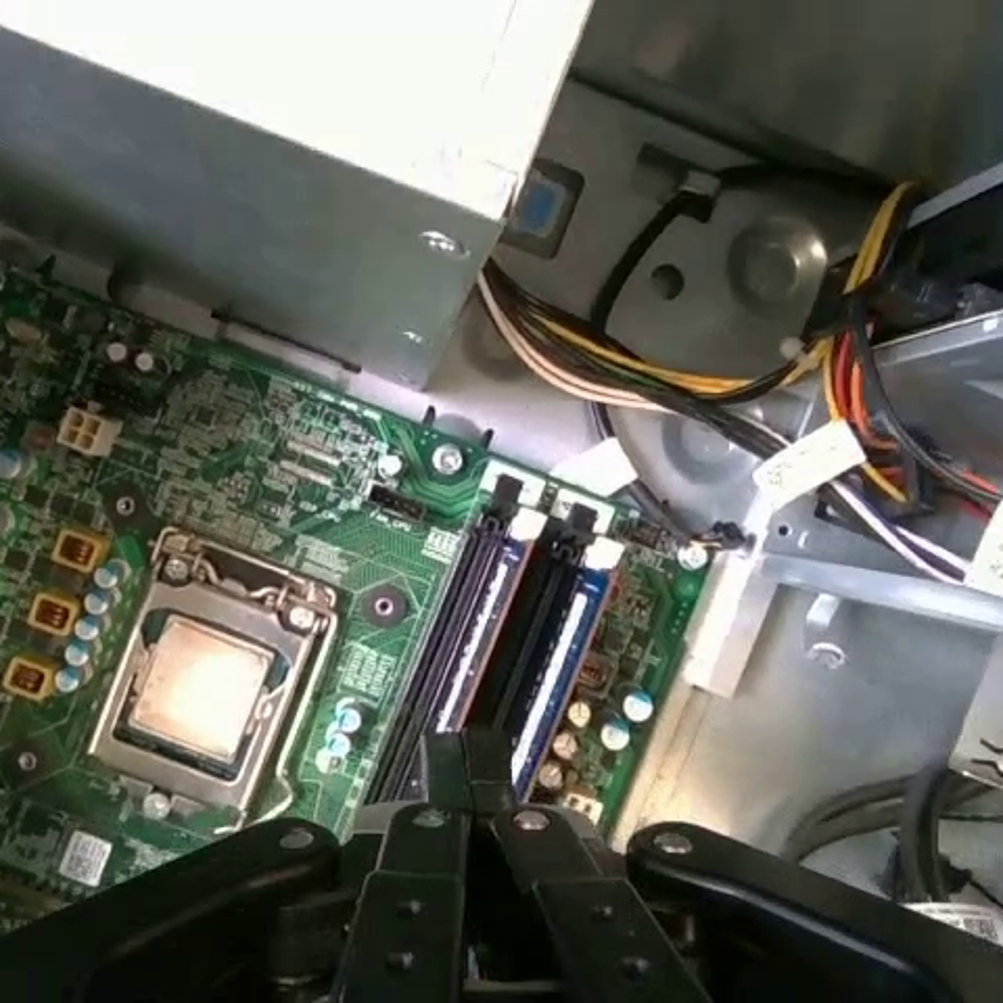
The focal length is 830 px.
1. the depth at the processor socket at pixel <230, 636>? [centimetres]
Approx. 22 cm.
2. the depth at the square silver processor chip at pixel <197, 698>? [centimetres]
Approx. 22 cm.
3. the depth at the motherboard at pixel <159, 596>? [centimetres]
Approx. 22 cm.
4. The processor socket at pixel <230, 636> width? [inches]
Approx. 2 in.
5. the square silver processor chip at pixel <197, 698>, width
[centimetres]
Approx. 3 cm.
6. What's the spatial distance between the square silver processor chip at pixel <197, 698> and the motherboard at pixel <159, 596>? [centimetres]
Approx. 3 cm.
